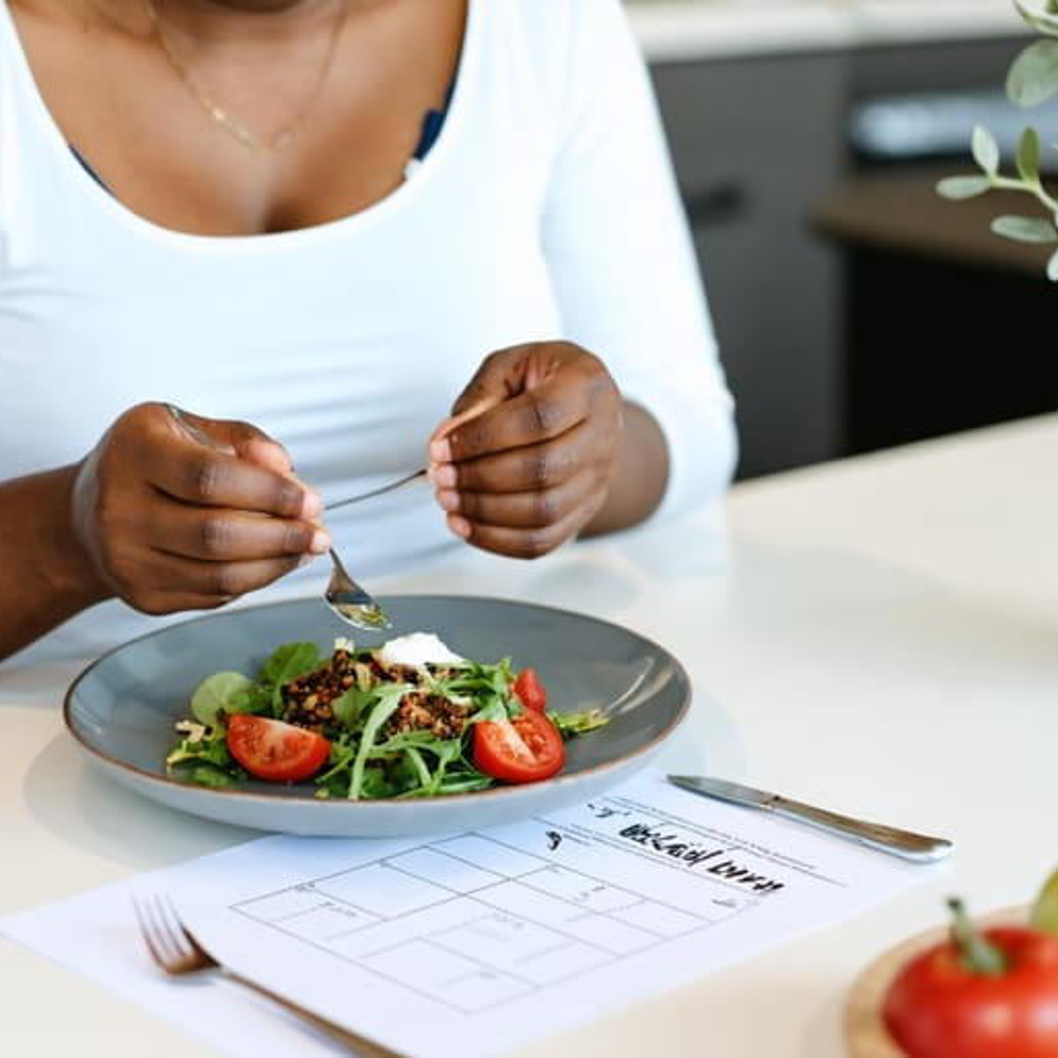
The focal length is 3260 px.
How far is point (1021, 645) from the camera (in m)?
1.57
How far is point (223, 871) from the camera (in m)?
1.32
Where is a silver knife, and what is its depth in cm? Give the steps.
Location: (824, 820)
Edges: (667, 777), (945, 855)
Apparent size = sqrt((945 - 667)**2 + (855 - 777)**2) = 289 px
Physical size ~ 11.8 cm
Distance = focal length * physical size / apparent size = 3260 * 11.8 / 289 = 133.1 cm
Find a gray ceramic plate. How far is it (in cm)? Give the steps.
Location: (470, 626)
Edges: (62, 713), (686, 700)
Apparent size = sqrt((686 - 62)**2 + (713 - 700)**2) = 624 px
Physical size ~ 27.9 cm
Distance = focal length * physical size / apparent size = 3260 * 27.9 / 624 = 145.8 cm
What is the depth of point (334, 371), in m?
1.77
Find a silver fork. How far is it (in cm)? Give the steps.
Location: (340, 577)
Edges: (173, 404), (388, 626)
Apparent size = sqrt((388 - 173)**2 + (626 - 404)**2) = 309 px
Physical size ~ 14.4 cm
Distance = focal length * physical size / apparent size = 3260 * 14.4 / 309 = 151.9 cm
